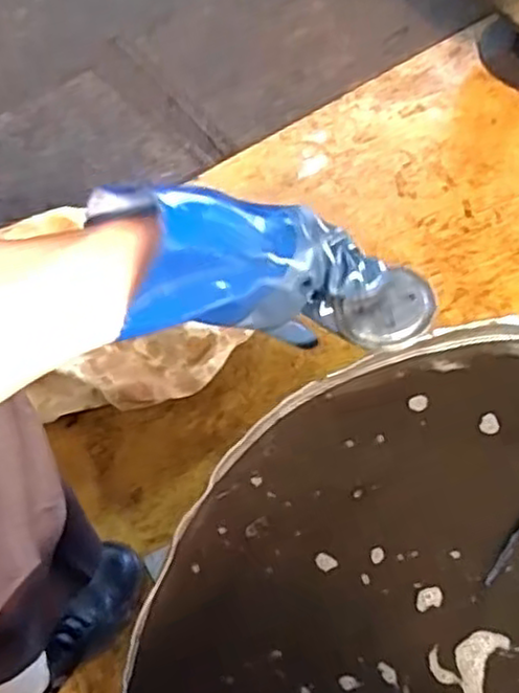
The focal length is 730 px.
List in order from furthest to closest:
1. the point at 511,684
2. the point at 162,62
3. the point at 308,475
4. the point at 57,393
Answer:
the point at 162,62 → the point at 57,393 → the point at 308,475 → the point at 511,684

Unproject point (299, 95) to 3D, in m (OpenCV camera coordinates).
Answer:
(0.069, -0.443, 1.404)

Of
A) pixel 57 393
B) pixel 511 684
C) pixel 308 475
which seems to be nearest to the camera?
pixel 511 684

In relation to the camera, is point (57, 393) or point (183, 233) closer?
point (183, 233)

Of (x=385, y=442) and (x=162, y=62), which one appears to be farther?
(x=162, y=62)

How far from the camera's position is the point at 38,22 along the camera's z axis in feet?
4.942

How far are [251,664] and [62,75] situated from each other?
1.256 meters

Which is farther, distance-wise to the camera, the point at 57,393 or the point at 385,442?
the point at 57,393

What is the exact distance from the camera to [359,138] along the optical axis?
134.0 cm

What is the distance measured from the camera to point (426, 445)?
0.533m

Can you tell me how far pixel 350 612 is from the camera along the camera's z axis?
0.458 meters

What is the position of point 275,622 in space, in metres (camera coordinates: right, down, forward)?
(0.010, 0.181, 0.457)

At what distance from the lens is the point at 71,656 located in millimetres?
734

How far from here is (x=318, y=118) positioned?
136.5 centimetres

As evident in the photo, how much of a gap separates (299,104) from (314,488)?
1.022 meters

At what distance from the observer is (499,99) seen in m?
1.395

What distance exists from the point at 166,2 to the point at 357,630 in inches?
56.51

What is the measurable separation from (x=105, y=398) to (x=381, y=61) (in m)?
0.889

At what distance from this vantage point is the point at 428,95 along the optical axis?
139.6cm

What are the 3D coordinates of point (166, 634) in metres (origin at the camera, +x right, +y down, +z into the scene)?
(-0.061, 0.189, 0.452)

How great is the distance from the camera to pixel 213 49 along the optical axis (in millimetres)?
1486

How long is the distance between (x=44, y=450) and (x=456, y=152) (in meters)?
1.026

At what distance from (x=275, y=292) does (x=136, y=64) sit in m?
1.122
